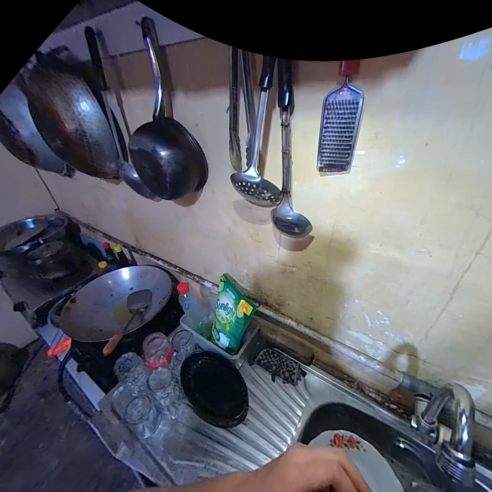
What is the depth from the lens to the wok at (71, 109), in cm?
69.3
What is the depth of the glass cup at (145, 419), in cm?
58.7
